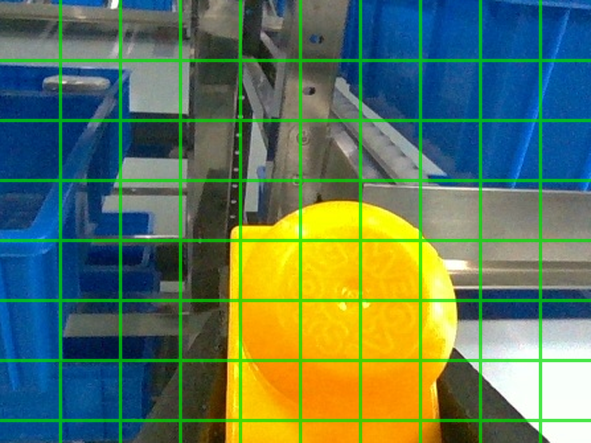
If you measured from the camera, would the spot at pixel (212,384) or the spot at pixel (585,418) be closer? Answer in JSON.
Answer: {"value": "spot at pixel (212,384)"}
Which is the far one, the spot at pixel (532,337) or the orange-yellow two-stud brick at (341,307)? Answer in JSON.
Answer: {"value": "spot at pixel (532,337)"}
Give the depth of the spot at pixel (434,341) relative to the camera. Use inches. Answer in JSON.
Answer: {"value_in": 2.7}
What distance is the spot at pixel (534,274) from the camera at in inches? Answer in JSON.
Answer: {"value_in": 20.1}
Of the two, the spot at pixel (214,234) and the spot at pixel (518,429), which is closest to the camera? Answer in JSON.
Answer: {"value": "spot at pixel (518,429)"}
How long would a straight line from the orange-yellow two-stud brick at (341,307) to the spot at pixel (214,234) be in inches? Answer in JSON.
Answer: {"value_in": 19.9}
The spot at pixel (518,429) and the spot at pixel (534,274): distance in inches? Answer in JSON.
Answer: {"value_in": 19.0}
